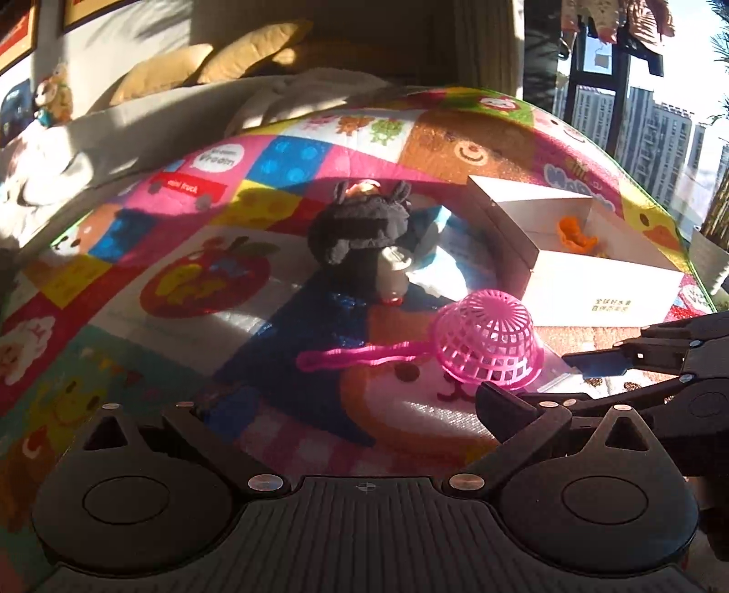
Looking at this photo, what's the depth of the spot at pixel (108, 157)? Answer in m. 0.914
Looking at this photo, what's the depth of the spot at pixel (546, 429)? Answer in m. 0.079
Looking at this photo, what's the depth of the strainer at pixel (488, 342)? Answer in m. 0.184
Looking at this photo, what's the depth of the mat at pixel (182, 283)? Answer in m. 0.282
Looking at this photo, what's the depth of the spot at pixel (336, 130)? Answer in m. 0.470
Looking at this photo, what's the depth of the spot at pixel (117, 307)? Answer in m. 0.264
